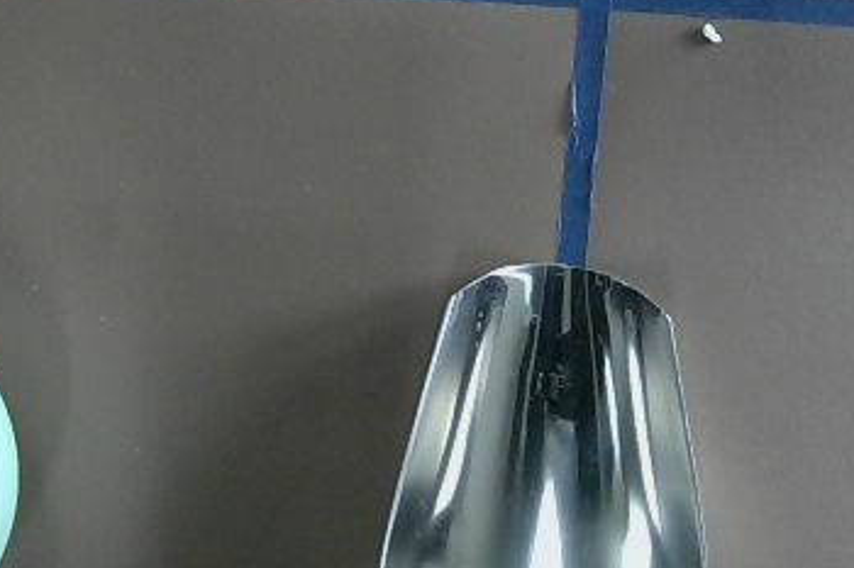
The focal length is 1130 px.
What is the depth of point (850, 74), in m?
0.362
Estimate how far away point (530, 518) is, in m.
0.343
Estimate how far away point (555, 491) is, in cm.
34.4
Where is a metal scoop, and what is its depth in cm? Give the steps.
Location: (545, 544)
Edges: (381, 563), (703, 563)
Size in the image = 703 − 381 = 322 px
Physical size ≈ 9.7 cm
Distance from the camera = focal length × physical size / size in the image = 1130 × 9.7 / 322 = 34.0 cm
